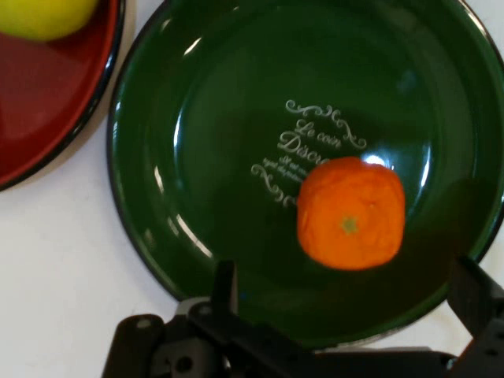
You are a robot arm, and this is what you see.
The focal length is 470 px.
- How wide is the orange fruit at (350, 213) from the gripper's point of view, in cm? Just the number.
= 5.7
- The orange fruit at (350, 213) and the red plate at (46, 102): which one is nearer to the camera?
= orange fruit
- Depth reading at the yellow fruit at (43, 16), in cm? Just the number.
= 25.9
